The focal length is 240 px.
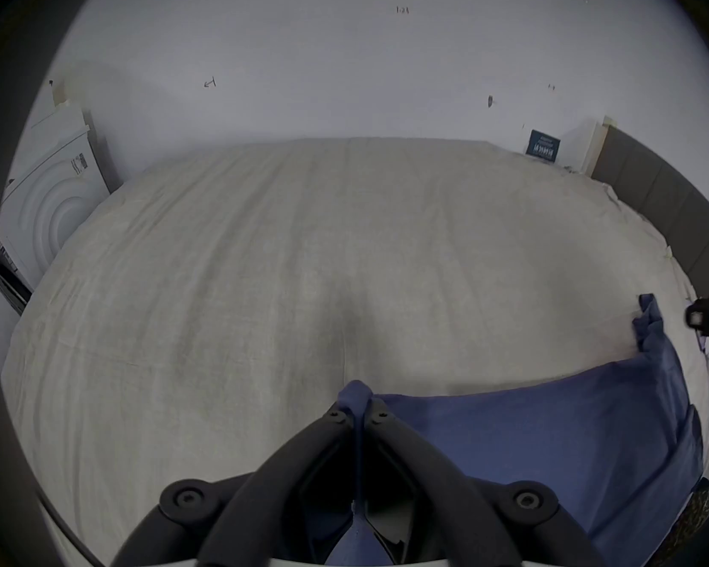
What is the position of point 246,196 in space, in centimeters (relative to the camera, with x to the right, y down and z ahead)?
(-19.5, -16.0, 39.5)

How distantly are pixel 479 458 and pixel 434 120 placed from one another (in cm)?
92.3

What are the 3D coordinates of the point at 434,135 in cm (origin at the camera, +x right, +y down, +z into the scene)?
(28.2, -53.7, 74.1)

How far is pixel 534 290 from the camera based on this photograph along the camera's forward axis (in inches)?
9.69

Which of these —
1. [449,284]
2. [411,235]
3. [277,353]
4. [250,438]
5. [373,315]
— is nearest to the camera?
[250,438]

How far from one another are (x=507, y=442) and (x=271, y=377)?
19.9cm

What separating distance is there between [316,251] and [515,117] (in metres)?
0.96

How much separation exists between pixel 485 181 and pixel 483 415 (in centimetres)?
48.1

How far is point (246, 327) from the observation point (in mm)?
215

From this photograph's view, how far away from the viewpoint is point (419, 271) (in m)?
0.26

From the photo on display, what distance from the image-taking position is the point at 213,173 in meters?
0.51

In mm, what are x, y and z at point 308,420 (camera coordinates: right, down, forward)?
(-36, 104, 163)

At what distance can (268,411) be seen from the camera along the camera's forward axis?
0.17m

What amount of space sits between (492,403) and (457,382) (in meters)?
0.04

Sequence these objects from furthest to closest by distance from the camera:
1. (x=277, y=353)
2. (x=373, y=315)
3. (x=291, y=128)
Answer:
(x=291, y=128), (x=373, y=315), (x=277, y=353)

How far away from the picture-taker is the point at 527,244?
0.997ft

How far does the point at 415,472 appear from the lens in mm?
54

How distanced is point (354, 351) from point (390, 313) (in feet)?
0.17

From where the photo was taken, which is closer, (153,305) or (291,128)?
(153,305)

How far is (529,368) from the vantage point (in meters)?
0.18

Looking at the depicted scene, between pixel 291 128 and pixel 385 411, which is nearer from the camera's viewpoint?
pixel 385 411

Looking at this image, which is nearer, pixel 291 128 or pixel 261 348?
pixel 261 348

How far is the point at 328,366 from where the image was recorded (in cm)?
19.2
